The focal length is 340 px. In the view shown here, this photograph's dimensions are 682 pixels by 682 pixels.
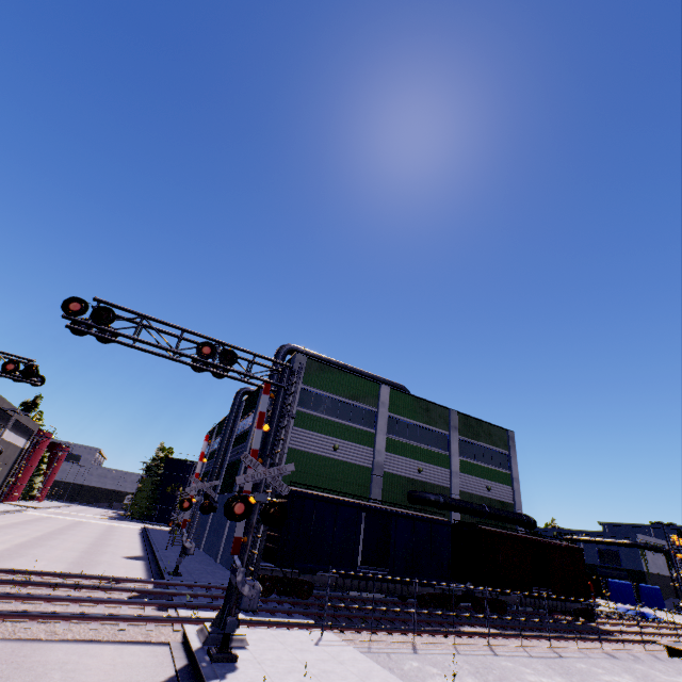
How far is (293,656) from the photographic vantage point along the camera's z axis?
984 cm

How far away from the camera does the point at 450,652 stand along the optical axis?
13266mm

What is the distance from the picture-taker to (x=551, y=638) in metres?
17.7

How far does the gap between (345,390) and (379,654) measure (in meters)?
17.4

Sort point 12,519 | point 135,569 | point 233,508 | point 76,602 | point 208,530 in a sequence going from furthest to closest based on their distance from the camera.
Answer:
point 12,519
point 208,530
point 135,569
point 76,602
point 233,508

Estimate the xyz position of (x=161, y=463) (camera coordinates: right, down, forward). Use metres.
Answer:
(-36.33, 24.69, 69.00)

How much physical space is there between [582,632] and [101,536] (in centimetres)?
3993

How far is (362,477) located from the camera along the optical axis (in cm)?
2562

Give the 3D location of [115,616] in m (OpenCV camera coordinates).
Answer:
(-6.88, 8.41, 10.41)

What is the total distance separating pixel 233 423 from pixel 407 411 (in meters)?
18.7

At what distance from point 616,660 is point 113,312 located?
2725 centimetres

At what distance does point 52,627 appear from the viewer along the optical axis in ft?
31.1

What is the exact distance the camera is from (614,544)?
63.3 meters

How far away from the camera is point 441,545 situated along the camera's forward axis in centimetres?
2089

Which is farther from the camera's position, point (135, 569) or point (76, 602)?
point (135, 569)

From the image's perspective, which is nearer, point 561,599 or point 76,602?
point 76,602

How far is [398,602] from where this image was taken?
20734 millimetres

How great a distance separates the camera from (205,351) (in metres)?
12.3

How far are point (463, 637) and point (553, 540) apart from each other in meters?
15.7

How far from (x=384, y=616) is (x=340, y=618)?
8.33 ft

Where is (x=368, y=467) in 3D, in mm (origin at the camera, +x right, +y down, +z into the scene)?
(2086, 9692, 26172)

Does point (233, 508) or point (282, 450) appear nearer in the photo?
point (233, 508)

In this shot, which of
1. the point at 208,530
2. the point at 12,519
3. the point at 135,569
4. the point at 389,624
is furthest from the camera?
the point at 12,519
